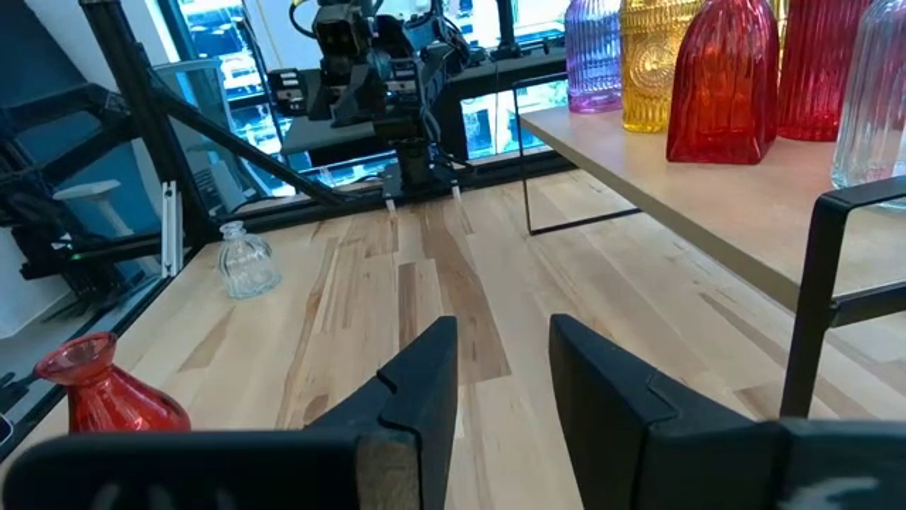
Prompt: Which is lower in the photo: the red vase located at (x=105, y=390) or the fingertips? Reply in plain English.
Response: In the photo, the red vase located at (x=105, y=390) appears lower than the fingertips.

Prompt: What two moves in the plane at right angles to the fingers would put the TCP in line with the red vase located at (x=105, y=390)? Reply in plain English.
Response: Needs 238 mm to the left and 126 mm down to point at the red vase located at (x=105, y=390).

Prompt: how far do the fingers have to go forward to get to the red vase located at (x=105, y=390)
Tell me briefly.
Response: Close to 144 mm.

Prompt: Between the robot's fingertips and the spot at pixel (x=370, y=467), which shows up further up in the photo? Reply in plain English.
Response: In the photo, the robot's fingertips appear further up.

